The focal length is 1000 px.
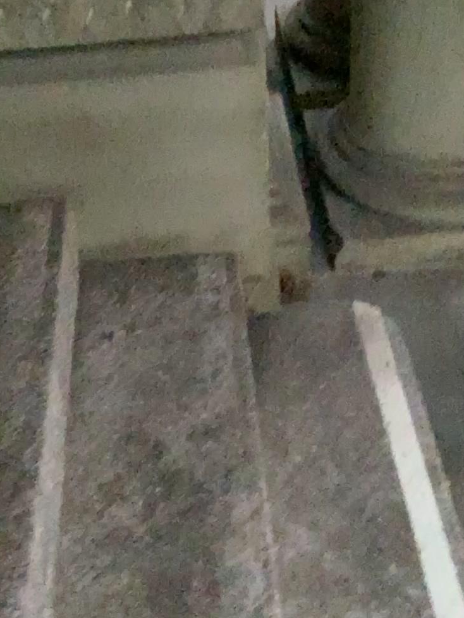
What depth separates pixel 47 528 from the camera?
53.9 inches

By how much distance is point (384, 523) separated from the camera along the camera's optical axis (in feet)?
5.48

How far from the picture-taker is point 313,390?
1.88 metres

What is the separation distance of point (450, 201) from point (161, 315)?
0.85 meters

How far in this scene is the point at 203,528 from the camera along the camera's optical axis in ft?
4.87

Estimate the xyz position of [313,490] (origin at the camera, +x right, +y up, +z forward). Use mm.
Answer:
(136, -303, 1719)

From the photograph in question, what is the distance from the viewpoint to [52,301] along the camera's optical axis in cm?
168

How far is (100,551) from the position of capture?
147 centimetres

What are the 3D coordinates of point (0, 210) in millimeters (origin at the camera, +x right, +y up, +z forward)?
(-425, 180, 1825)

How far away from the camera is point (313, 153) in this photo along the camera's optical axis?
2422mm

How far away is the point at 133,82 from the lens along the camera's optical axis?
1.71m

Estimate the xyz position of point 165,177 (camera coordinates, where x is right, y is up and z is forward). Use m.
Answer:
(-0.12, 0.24, 1.84)

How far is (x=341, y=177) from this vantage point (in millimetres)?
2367
